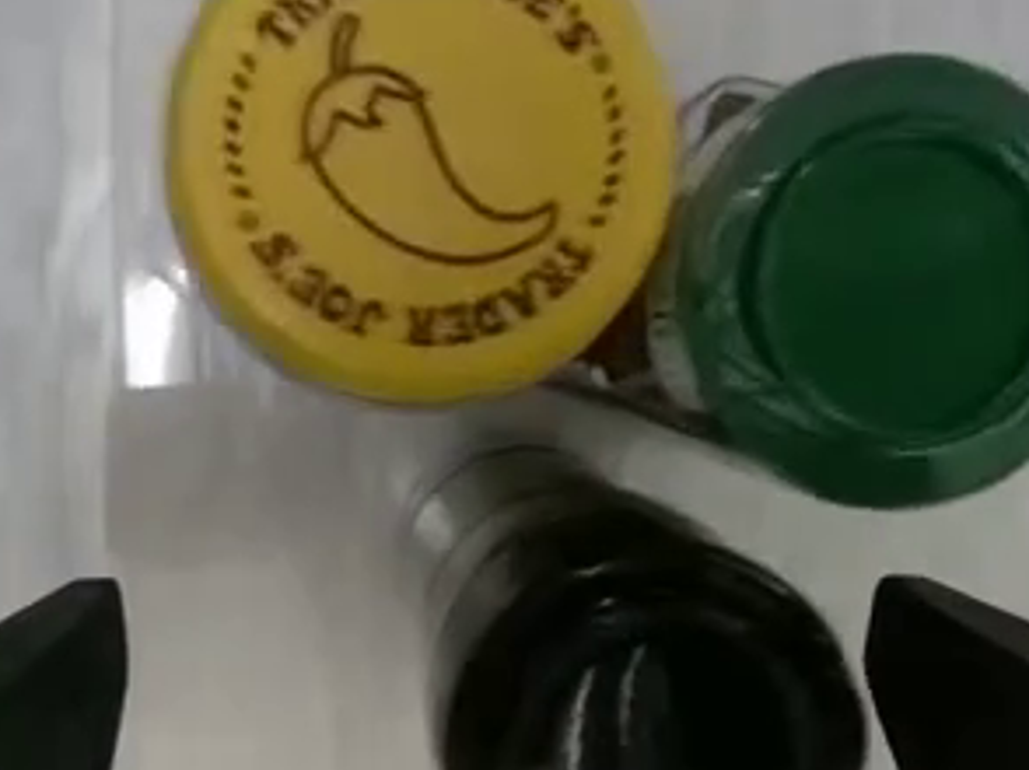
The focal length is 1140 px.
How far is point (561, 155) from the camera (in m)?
0.108
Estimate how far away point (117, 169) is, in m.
0.212
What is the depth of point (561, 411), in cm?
22.1
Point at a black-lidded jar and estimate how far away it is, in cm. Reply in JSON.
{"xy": [652, 729], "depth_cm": 11.5}
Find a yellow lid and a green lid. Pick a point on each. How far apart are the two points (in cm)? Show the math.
Yellow lid: pixel (418, 124), depth ≈ 10.7 cm
Green lid: pixel (901, 274), depth ≈ 11.1 cm
Difference across the image ≈ 4.9 cm
Depth difference = 11.1 - 10.7 = 0.4 cm
Straight-line distance = √(difference across the image² + depth difference²) = √(4.9² + 0.4²) = 4.9 cm
